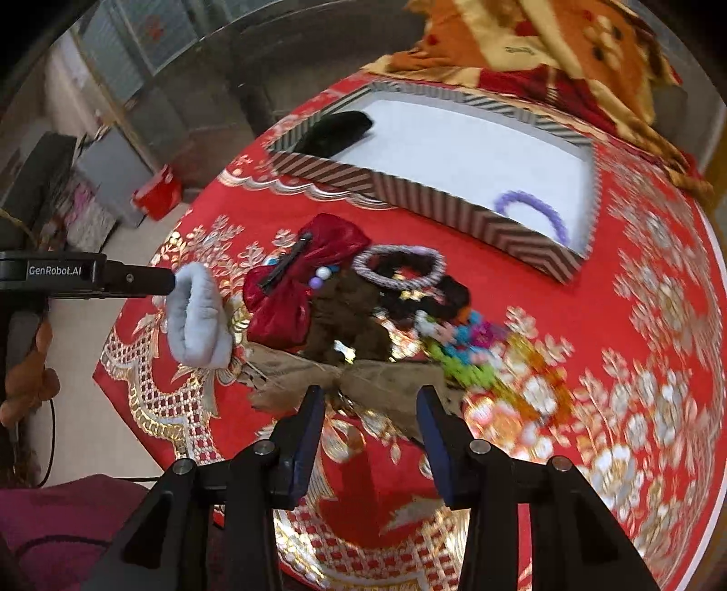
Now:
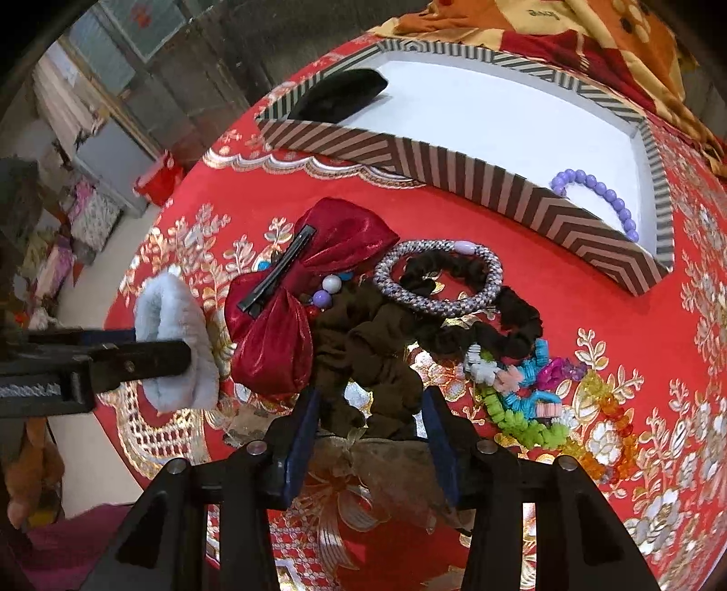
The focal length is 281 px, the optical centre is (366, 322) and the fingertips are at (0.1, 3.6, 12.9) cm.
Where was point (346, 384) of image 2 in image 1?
[333, 341]
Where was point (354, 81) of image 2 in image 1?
[345, 122]
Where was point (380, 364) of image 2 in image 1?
[359, 322]
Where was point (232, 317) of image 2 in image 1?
[248, 296]
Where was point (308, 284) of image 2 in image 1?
[306, 272]
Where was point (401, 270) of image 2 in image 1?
[374, 262]
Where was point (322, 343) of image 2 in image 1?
[316, 310]
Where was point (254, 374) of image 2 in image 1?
[266, 332]
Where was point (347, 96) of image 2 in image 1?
[339, 134]
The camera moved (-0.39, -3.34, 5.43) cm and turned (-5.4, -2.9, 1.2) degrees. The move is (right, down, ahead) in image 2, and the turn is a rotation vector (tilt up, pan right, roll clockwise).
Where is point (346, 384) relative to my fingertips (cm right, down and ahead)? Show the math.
Match in image 1: (333, 341)
Lens distortion: small
Without the rotation = (333, 341) rotated by (5.4, 2.9, -1.2) degrees = (348, 315)
Parallax in y = 315 − 384 = -69 px
Pixels from centre = 315 − 322 = -7 px
Depth = (focal length × move down − pixels from centre × move ahead) ÷ parallax = (281 × (-3.34) − (-7) × 5.43) ÷ (-69) = (-938.54 − (-38.01)) ÷ (-69) = -900.53 ÷ (-69) = 13.1 cm
Right of the camera = (x − centre x) × depth ÷ focal length = (346 − 366) × 13.1 ÷ 281 = -0.9 cm
Down from the camera = (y − centre y) × depth ÷ focal length = (384 − 322) × 13.1 ÷ 281 = 2.9 cm
From the fingertips = (right, down, depth) − fingertips = (-0.9, 2.9, 13.1) − (0.1, 3.6, 12.9) = (-1.0, -0.7, 0.2) cm
Between the fingers? yes
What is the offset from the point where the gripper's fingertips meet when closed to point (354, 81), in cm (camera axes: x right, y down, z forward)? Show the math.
Match in image 1: (345, 122)
Lens distortion: too large to triangulate
Depth ≈ 18.5 cm
Right of the camera ≈ -1.1 cm
Down from the camera ≈ -21.9 cm
From the fingertips = (right, down, depth) − fingertips = (-1.1, -21.9, 18.5) − (0.1, 3.6, 12.9) = (-1.2, -25.5, 5.6) cm
Between the fingers? no
